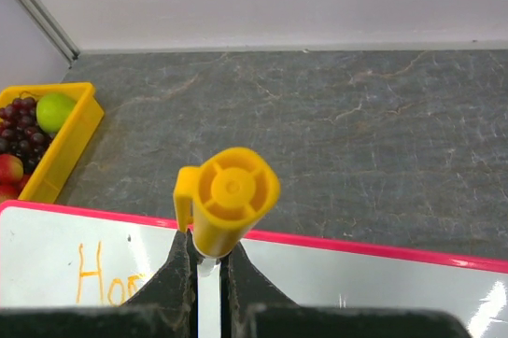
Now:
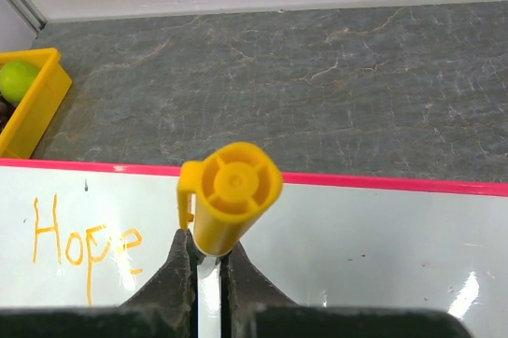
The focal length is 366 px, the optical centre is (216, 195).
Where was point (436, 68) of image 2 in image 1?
[459, 113]
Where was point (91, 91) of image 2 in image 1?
[121, 122]
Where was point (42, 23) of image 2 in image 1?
[75, 54]
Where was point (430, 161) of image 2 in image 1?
[452, 207]
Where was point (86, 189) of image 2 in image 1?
[129, 239]
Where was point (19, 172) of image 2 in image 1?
[67, 218]
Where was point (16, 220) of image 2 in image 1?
[62, 262]
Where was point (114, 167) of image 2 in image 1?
[157, 221]
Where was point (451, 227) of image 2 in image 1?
[474, 298]
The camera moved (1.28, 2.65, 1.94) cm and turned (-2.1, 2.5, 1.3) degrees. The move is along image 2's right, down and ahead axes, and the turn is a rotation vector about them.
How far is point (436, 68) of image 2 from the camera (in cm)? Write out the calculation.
In image 1: (459, 113)
Lens distortion: small
With the camera's turn undone = (459, 113) rotated by (2.1, -2.5, -1.3) degrees = (437, 96)
Shift in y = 96 − 68 = 28 px
Pixels from centre = 96 − 195 = -99 px
Depth = (focal length × move down − pixels from centre × move ahead) ÷ shift = (366 × 2.65 − (-99) × 1.94) ÷ 28 = (969.9 − (-192.06)) ÷ 28 = 1161.96 ÷ 28 = 41.5 cm
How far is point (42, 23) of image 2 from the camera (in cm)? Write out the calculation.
In image 1: (75, 54)
Lens distortion: small
With the camera's turn undone = (75, 54) rotated by (2.1, -2.5, -1.3) degrees = (51, 39)
Shift in y = 39 − 23 = 16 px
Pixels from centre = 39 − 195 = -156 px
Depth = (focal length × move down − pixels from centre × move ahead) ÷ shift = (366 × 2.65 − (-156) × 1.94) ÷ 16 = (969.9 − (-302.64)) ÷ 16 = 1272.54 ÷ 16 = 79.5 cm
